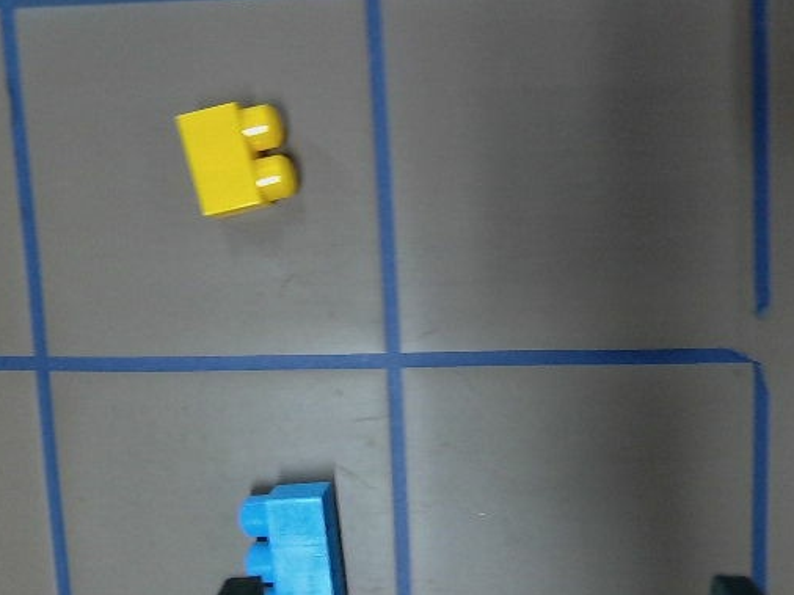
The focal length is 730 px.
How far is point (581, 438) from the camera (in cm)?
47.5
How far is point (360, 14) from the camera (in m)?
0.450
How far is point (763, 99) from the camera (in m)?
0.446
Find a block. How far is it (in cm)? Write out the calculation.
Pixel: (297, 558)
Edges: (247, 568), (340, 556)
Apparent size = √((340 - 247)² + (568 - 556)²) = 94 px
Physical size ≈ 6.2 cm
Distance = focal length × physical size / apparent size = 730 × 6.2 / 94 = 48.1 cm
